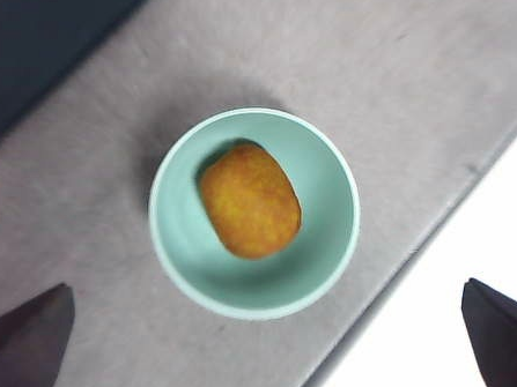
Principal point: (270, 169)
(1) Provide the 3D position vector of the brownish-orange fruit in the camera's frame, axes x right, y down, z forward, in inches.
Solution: (-0.4, 0.9, 12.3)
